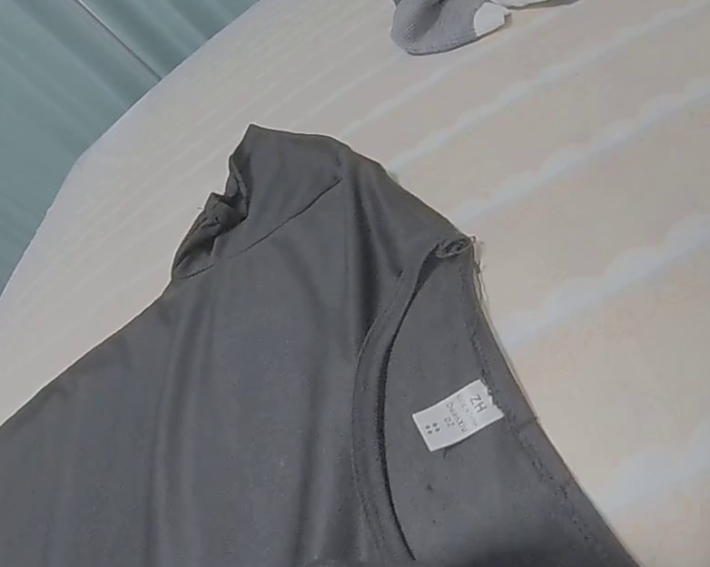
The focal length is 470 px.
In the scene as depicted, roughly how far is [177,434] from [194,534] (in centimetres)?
7.0

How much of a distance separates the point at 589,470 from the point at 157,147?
0.78 metres

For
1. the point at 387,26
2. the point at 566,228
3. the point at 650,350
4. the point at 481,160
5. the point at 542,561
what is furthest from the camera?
the point at 387,26

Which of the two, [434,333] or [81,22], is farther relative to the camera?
[81,22]

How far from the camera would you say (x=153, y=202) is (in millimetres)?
565

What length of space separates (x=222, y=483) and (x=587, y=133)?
0.863ft

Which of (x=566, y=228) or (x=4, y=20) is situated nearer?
(x=566, y=228)

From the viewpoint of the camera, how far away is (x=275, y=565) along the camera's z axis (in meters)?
0.18

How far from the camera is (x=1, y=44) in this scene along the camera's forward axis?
1.36 meters

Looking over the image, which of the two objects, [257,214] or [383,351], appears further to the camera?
[257,214]

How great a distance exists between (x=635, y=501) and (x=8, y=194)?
240.3 centimetres

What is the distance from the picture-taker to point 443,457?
0.17m

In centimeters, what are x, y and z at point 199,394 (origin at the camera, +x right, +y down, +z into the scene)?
(-9.7, 6.8, 27.8)

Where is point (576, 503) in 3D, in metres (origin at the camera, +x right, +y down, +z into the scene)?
(0.073, 0.070, 0.135)

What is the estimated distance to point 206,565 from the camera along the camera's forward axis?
19.8 centimetres

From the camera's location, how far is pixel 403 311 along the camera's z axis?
0.725 feet

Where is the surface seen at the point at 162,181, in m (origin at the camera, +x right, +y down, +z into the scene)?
(-0.253, -0.139, 0.597)

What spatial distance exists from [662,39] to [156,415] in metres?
0.40

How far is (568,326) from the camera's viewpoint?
17.7cm

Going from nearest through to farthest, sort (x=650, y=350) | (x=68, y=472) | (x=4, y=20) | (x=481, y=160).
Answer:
1. (x=650, y=350)
2. (x=481, y=160)
3. (x=68, y=472)
4. (x=4, y=20)

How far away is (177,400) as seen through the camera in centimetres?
28.7

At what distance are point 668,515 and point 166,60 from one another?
178.9cm

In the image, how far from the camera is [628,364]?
0.15 m
